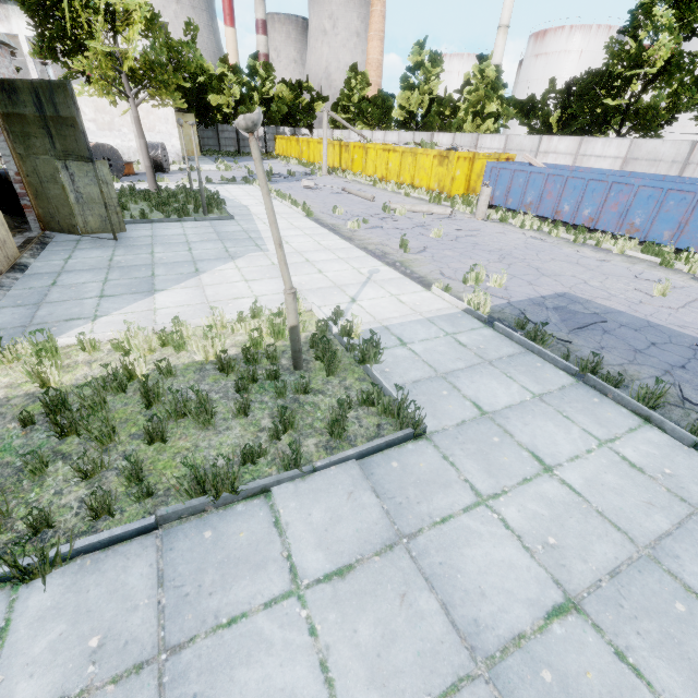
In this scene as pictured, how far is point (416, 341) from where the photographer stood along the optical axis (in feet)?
20.9

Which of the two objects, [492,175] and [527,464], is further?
[492,175]

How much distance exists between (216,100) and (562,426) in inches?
2060

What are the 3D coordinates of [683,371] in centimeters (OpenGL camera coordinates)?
(569, -38, -594)

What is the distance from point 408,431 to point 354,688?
2.37 metres

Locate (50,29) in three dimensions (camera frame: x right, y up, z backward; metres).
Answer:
(-11.02, 11.79, -12.90)

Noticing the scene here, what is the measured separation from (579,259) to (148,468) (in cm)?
1333

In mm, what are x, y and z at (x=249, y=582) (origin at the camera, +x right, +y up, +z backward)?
(-815, -1910, -2850)

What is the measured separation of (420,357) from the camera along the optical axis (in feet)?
19.4

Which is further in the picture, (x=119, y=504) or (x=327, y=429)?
(x=327, y=429)

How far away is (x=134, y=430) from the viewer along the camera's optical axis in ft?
13.8

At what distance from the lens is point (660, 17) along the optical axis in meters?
18.8

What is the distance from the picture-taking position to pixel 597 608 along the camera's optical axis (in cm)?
281

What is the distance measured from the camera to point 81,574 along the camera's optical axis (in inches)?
112

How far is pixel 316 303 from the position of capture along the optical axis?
7582mm

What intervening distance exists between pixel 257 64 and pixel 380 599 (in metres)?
59.1

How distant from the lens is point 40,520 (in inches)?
122

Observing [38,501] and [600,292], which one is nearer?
[38,501]

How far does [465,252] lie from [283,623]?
37.2 ft

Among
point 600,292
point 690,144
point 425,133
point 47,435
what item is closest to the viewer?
point 47,435

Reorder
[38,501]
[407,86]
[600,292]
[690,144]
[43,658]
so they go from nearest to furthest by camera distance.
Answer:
[43,658] < [38,501] < [600,292] < [690,144] < [407,86]

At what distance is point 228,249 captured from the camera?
10.7 meters

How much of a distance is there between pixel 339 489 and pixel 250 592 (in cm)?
117
